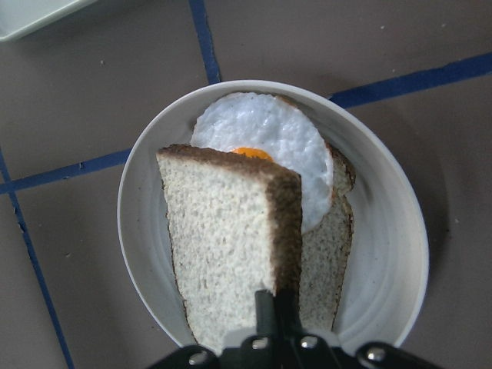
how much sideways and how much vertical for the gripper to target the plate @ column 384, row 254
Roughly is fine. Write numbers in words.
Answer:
Right: seven centimetres, up: one centimetre.
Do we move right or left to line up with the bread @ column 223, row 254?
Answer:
Left.
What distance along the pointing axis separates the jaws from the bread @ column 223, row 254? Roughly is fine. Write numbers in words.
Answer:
One centimetre.
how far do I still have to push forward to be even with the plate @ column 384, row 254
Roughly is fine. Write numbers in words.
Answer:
Five centimetres.
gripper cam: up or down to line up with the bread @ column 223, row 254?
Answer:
Up.
